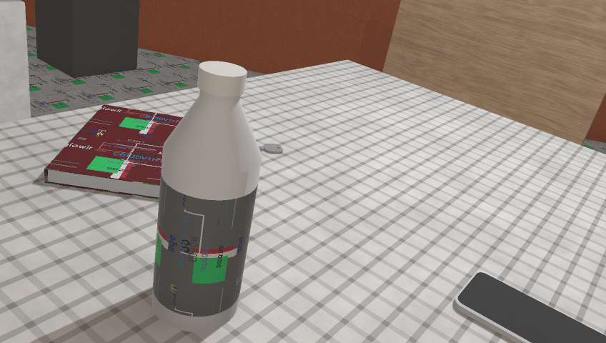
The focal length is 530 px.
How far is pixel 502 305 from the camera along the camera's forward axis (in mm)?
469

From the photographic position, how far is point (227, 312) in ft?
1.292

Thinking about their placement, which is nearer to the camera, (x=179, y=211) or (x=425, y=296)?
(x=179, y=211)

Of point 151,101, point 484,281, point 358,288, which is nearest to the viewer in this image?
point 358,288

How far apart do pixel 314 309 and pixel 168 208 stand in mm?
157

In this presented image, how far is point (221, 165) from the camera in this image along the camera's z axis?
0.328 metres

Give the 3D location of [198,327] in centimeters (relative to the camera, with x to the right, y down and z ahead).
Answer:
(-7.6, 11.4, 38.4)

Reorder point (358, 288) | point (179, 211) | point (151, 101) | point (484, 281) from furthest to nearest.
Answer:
point (151, 101) → point (484, 281) → point (358, 288) → point (179, 211)

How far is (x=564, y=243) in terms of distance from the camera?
24.03 inches

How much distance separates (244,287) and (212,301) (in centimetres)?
6.5

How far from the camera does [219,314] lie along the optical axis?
38.7cm

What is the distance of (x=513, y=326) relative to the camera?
445 mm

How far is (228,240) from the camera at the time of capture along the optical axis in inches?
14.02

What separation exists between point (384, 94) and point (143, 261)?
2.195 ft

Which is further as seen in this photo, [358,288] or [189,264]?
[358,288]

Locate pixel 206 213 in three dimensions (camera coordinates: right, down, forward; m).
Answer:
(-0.062, 0.027, 0.339)

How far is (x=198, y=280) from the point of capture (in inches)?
14.31

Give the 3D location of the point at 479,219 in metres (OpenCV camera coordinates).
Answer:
(0.209, 0.057, 0.623)

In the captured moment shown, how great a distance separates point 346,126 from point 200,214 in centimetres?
50.4

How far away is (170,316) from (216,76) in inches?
7.11

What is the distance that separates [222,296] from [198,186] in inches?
3.71

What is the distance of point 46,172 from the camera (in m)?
0.517
